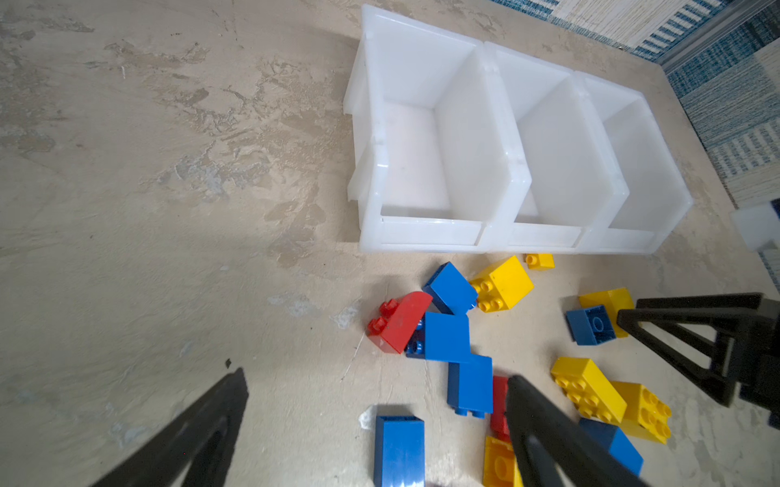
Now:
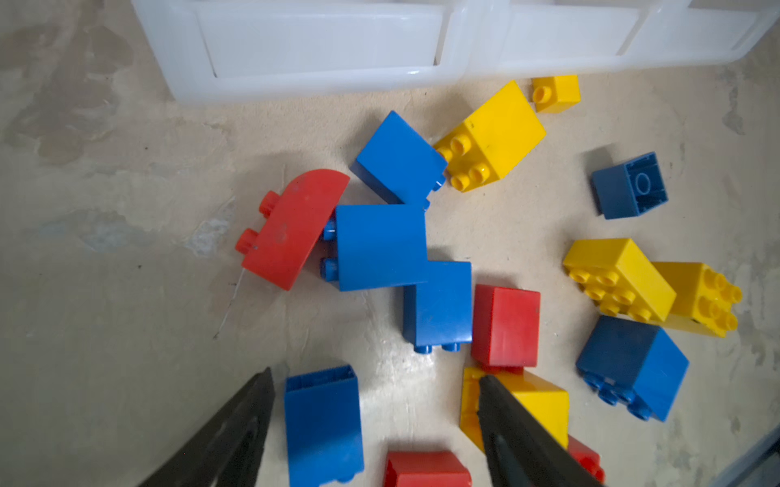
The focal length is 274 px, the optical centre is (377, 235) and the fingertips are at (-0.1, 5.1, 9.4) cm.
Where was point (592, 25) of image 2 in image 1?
[555, 233]
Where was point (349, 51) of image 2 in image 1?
[437, 237]
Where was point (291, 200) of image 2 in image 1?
[405, 305]
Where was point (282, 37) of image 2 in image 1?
[411, 230]
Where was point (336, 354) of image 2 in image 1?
[406, 407]
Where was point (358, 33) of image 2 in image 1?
[443, 230]
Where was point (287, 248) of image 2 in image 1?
[401, 331]
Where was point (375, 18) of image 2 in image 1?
[452, 225]
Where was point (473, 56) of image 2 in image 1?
[494, 243]
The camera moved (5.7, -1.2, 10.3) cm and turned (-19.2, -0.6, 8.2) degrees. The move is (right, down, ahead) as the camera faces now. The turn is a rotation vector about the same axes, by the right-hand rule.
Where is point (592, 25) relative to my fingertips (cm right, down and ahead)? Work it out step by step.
Match in image 1: (555, 233)
Lens distortion: small, but non-square pixels can throw off triangulation
Depth by eye ≈ 13.7 cm
Right of the camera ≈ 10.8 cm
Down from the camera ≈ -9.9 cm
Offset = (right, down, depth) − fingertips = (10.8, -9.9, 13.7) − (-0.1, 5.1, 9.4) = (10.9, -15.0, 4.3) cm
Between the fingers? no
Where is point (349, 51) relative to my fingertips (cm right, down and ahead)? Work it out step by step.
Match in image 1: (437, 237)
Lens distortion: small
Corrected for the turn = (437, 237) rotated by (19.2, 0.6, -8.2) degrees = (437, 132)
Disparity in x = 437 − 349 = 88 px
Pixels from centre = 437 − 377 = 60 px
Depth = (focal length × move right − pixels from centre × move ahead) ÷ disparity = (274 × 5.7 − 60 × 10.3) ÷ 88 = (1561.8 − 618) ÷ 88 = 943.8 ÷ 88 = 10.7 cm
Right of the camera ≈ -1.1 cm
Down from the camera ≈ -6.8 cm
Offset = (right, down, depth) − fingertips = (-1.1, -6.8, 10.7) − (-0.1, 5.1, 9.4) = (-1.0, -11.9, 1.3) cm
Between the fingers? no
